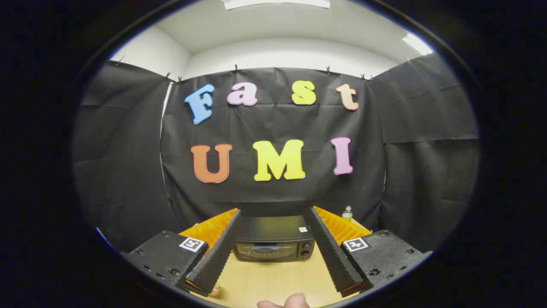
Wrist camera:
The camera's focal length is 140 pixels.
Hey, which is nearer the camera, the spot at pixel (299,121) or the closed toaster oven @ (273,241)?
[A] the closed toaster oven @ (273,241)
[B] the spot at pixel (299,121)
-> A
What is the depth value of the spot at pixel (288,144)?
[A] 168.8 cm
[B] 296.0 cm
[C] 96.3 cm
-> C
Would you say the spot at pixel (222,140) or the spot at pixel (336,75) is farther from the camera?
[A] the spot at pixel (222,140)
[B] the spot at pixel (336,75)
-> B
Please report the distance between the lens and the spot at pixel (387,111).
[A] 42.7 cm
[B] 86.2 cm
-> B
